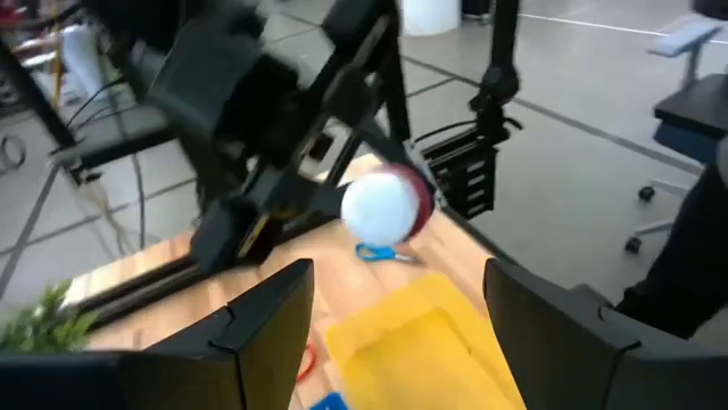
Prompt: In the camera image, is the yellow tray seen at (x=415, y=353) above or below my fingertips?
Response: In the camera image, the yellow tray seen at (x=415, y=353) is below the fingertips.

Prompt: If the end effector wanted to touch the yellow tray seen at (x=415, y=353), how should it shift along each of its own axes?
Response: 5.5 centimetres to the right, 30.3 centimetres down and 31.0 centimetres forward.

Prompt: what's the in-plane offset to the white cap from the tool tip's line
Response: Move the gripper 0.6 centimetres to the left and 1.3 centimetres up.

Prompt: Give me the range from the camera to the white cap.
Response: That's 12.9 centimetres.

